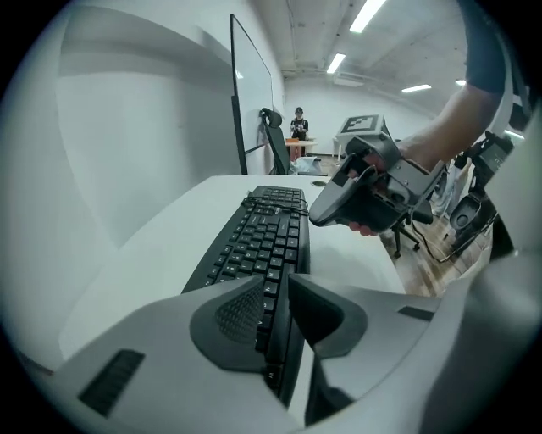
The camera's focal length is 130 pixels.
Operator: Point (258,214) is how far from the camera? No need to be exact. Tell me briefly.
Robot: Roughly 0.26 m.
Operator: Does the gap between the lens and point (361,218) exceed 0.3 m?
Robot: No
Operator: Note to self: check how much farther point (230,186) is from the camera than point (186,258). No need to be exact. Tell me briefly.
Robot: Around 0.27 m, I think.
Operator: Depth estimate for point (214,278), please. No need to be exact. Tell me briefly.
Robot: Maybe 0.15 m.
